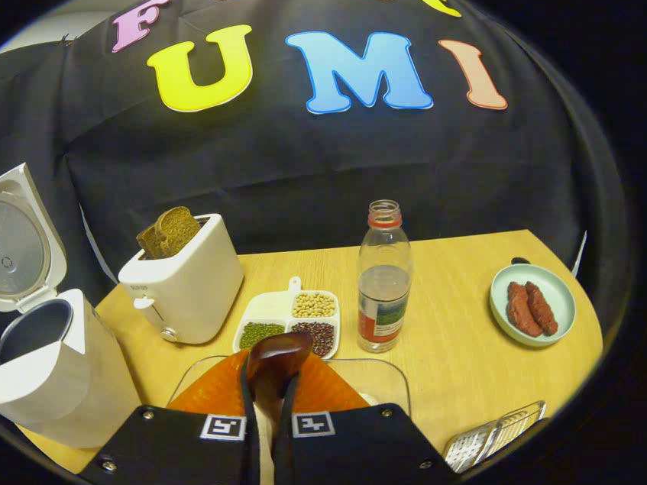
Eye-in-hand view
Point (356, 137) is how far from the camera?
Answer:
It's roughly 0.526 m from the lens.
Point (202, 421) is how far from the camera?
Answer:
It's roughly 0.053 m from the lens.
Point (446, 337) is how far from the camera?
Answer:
It's roughly 0.296 m from the lens.
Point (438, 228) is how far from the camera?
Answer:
It's roughly 0.622 m from the lens.
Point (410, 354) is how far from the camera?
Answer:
It's roughly 0.284 m from the lens.
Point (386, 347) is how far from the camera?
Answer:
It's roughly 0.290 m from the lens.
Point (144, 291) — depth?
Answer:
The depth is 0.245 m.
